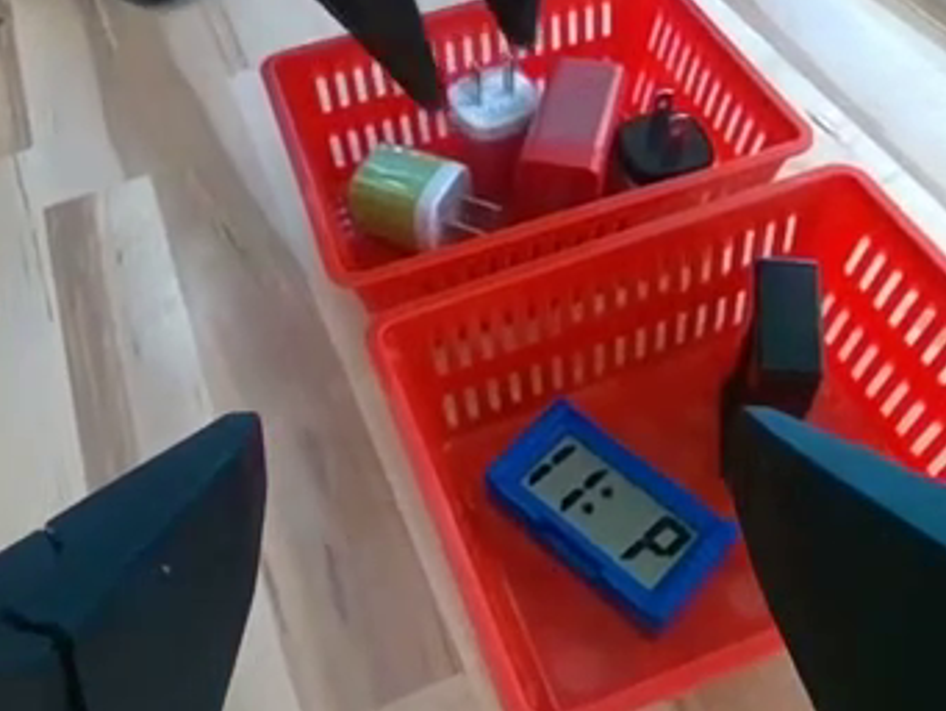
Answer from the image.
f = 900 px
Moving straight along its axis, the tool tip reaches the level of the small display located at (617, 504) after 11.5 centimetres.
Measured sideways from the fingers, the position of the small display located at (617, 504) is 4.1 centimetres to the right.
